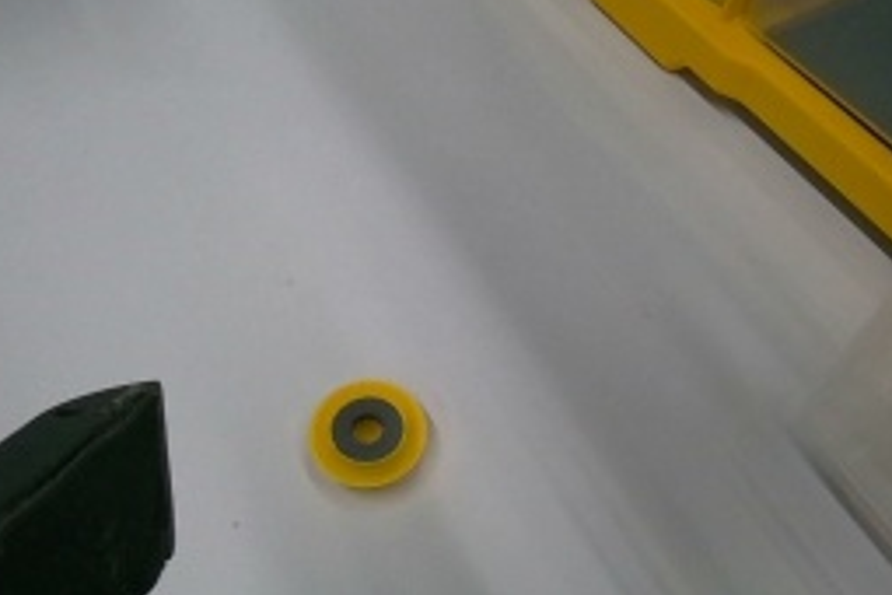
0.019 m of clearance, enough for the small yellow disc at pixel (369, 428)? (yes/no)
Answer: no
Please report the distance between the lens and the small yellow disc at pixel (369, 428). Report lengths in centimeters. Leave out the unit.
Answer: 19.6
